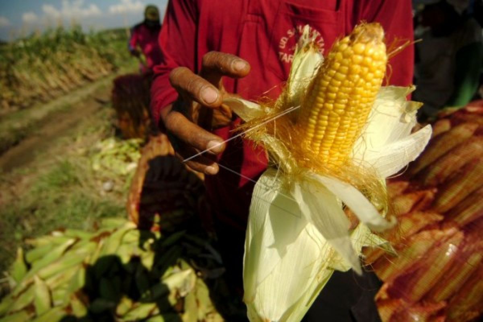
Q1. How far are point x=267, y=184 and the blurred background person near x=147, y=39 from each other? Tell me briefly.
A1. I'd say 351.9 cm.

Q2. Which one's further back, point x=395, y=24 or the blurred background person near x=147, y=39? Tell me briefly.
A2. The blurred background person near x=147, y=39.

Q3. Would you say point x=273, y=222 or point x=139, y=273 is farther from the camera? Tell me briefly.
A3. The more distant is point x=139, y=273.

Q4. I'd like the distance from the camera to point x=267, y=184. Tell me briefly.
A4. About 86.3 cm from the camera.

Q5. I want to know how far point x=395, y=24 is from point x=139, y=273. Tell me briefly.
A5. It comes to 143.7 cm.

